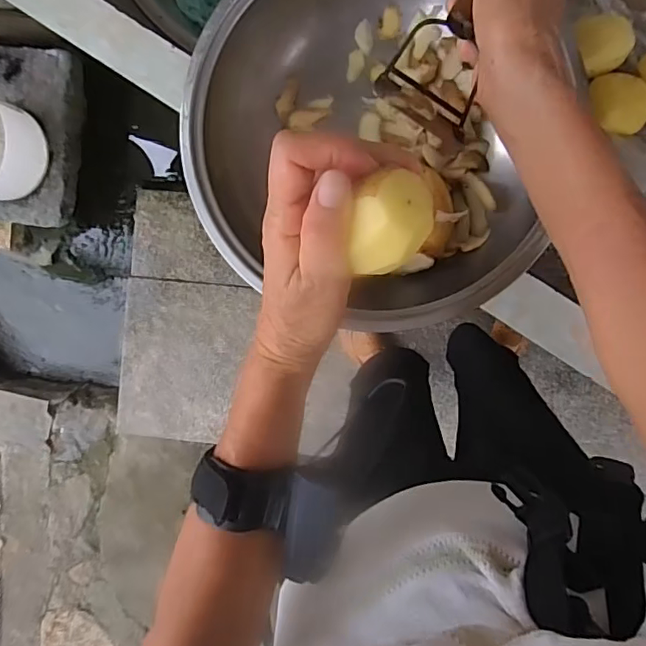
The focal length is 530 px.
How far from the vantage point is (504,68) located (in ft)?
0.866

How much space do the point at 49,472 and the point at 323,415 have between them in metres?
0.751

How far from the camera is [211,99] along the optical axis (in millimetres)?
373

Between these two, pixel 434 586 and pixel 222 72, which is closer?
pixel 434 586

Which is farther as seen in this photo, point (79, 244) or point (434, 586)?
point (79, 244)

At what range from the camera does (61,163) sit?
119.7 cm

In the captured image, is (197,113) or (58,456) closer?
(197,113)

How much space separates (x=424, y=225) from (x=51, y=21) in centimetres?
40.3

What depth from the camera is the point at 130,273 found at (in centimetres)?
130.9

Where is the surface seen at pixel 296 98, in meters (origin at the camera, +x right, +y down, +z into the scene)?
(-0.020, -0.187, 0.423)

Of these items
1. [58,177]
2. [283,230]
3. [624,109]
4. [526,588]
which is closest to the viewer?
[283,230]

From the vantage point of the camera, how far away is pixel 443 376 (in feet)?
3.873

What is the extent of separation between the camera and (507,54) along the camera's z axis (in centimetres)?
26.1

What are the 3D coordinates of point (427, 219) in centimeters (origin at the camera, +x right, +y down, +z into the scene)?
(5.0, -5.0, 24.1)

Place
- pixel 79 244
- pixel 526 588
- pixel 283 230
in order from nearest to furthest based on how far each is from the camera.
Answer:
1. pixel 283 230
2. pixel 526 588
3. pixel 79 244

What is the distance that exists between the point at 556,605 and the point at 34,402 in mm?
1407

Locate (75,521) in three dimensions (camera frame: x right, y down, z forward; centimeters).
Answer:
(-60.7, 48.1, 140.3)

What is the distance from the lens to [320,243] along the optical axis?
24.3 centimetres

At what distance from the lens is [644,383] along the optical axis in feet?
0.880

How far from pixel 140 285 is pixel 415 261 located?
1.026m

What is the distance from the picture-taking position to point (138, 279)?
1291 millimetres

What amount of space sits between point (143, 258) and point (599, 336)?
1.168 meters

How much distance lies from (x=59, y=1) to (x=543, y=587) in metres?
0.553
